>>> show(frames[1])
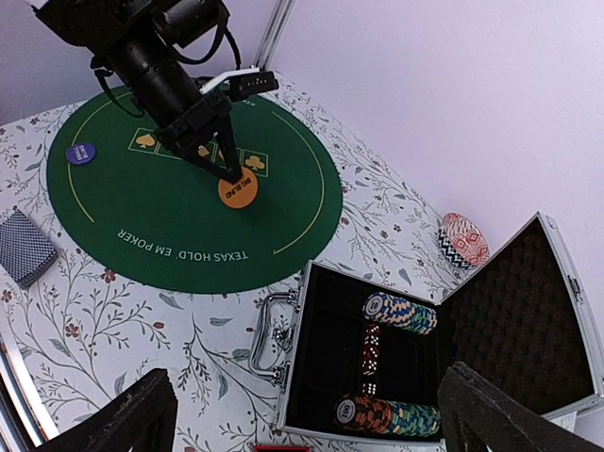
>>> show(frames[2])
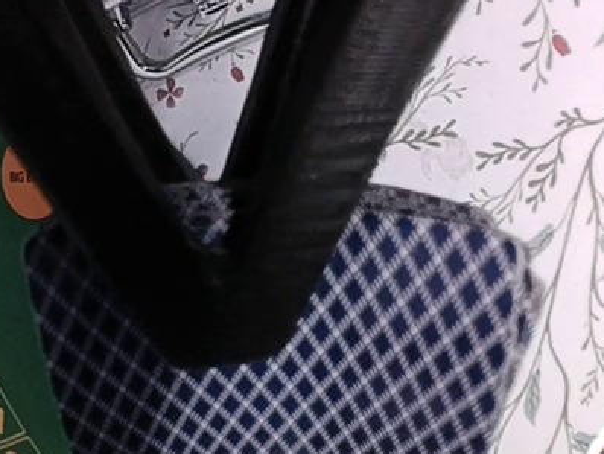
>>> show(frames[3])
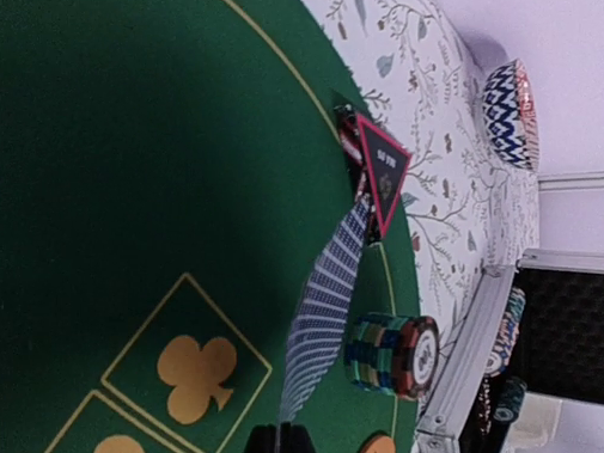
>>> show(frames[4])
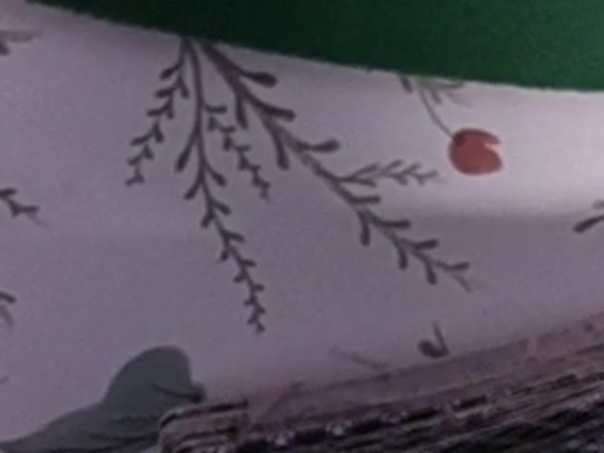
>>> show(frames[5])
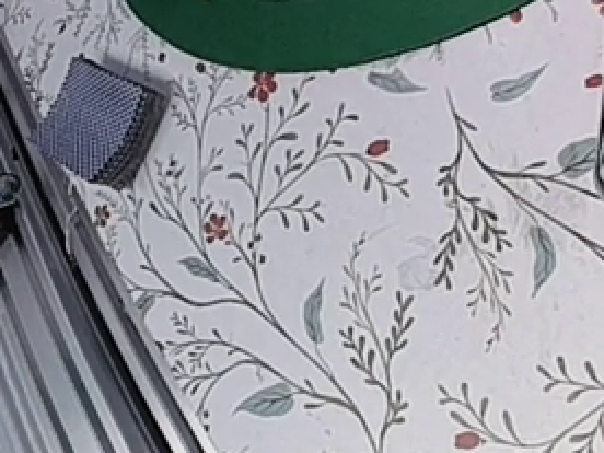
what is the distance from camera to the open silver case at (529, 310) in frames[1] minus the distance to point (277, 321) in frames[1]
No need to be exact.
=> -9 centimeters.
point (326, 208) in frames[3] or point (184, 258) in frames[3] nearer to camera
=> Point (184, 258) in frames[3].
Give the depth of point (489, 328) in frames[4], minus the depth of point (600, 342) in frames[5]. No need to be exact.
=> -16 centimeters.
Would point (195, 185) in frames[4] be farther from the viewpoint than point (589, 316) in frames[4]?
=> No.
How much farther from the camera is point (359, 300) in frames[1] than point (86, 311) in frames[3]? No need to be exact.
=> 31 centimeters.
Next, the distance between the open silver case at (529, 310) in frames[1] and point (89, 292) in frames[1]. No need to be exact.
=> 47 centimeters.
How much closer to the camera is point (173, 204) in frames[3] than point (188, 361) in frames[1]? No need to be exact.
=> 18 centimeters.
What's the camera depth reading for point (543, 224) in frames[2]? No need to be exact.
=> 21 centimeters.
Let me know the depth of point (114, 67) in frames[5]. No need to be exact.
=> 46 centimeters.
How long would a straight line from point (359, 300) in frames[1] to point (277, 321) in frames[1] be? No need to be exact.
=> 12 centimeters.
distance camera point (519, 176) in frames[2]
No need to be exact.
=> 21 centimeters.
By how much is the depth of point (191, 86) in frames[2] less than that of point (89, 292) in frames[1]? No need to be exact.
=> 5 centimeters.
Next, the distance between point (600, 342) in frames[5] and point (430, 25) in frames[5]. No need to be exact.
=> 16 centimeters.
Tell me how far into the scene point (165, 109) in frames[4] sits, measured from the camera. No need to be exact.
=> 8 centimeters.
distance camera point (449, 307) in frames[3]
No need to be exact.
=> 31 centimeters.
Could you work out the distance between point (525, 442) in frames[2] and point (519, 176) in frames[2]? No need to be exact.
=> 13 centimeters.
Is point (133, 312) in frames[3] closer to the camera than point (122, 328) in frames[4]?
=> No.
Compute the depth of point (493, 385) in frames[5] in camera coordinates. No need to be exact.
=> 27 centimeters.
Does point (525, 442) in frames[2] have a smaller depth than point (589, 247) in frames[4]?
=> No.
